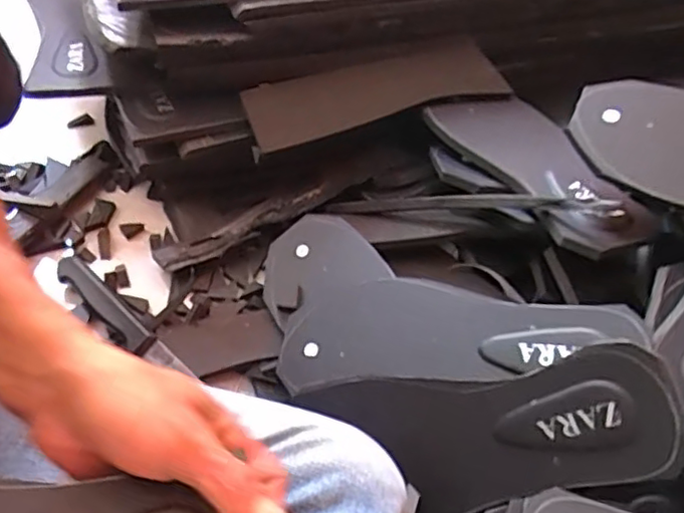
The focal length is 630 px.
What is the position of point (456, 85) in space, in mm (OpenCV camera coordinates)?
(106, -161, 598)

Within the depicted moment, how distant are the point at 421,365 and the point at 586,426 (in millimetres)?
109

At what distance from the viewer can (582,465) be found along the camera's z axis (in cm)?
38.4

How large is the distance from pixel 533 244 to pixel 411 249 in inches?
3.78

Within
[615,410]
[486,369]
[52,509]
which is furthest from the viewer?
[486,369]

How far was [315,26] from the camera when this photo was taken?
548mm

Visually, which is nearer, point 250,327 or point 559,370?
point 559,370

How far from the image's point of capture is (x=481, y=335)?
43.6cm

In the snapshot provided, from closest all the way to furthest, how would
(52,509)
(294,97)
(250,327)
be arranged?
(52,509) < (250,327) < (294,97)

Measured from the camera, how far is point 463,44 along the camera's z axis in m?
0.591

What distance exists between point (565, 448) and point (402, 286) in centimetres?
15.3

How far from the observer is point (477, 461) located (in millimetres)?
411

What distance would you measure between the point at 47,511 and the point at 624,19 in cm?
66.6

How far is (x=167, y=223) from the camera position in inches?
23.78

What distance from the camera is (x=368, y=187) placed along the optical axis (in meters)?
0.609

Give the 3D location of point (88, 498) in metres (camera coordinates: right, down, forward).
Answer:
(-0.107, 0.102, 0.257)

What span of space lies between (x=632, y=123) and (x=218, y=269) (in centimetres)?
35.8

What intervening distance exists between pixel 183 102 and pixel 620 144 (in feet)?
1.177

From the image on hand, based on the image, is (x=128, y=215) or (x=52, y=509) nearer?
(x=52, y=509)

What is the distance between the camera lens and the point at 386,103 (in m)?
0.592

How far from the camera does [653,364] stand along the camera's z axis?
1.206 feet

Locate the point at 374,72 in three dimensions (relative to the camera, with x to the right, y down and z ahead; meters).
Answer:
(0.029, -0.170, 0.582)

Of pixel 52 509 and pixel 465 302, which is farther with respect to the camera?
pixel 465 302
